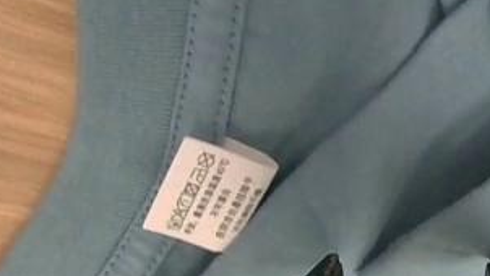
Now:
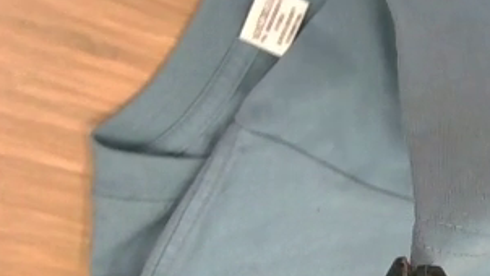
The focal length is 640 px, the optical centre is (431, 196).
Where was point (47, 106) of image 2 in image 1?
out of view
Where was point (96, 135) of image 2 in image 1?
out of view
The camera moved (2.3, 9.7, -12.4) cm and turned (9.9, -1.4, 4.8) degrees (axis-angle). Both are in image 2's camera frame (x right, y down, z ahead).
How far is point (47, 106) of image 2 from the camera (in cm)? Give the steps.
In image 1: out of view, so can't triangulate
Depth ~ 25.2 cm
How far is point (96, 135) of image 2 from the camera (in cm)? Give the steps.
In image 1: out of view, so can't triangulate
Depth ~ 25.9 cm
